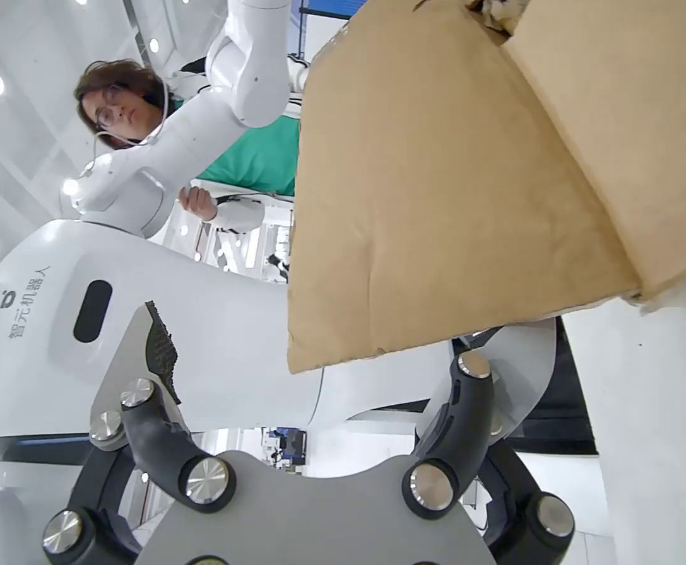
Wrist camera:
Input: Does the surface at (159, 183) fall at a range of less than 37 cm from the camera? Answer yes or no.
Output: No.
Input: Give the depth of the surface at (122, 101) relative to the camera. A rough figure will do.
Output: 78 cm.
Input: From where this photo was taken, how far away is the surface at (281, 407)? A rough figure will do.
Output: 40 cm.
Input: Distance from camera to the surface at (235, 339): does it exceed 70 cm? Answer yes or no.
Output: No.
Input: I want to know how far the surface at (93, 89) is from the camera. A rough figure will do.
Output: 75 cm.
